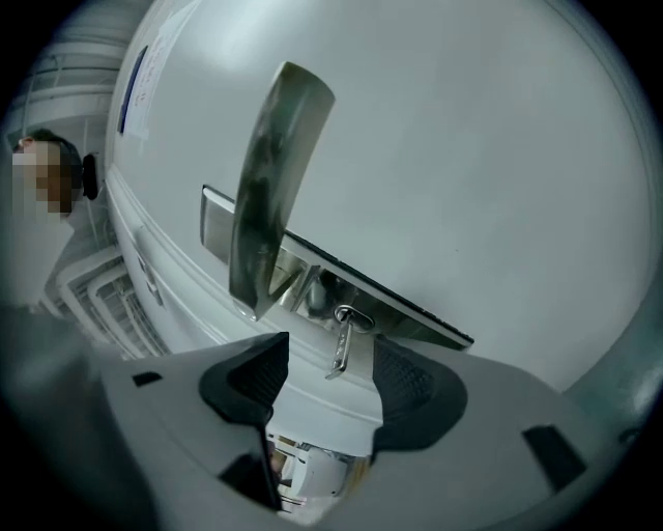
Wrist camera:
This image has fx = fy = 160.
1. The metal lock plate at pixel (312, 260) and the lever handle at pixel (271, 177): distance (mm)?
79
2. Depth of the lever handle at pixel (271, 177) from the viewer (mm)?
48
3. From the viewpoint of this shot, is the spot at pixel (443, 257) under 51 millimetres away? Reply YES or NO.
NO
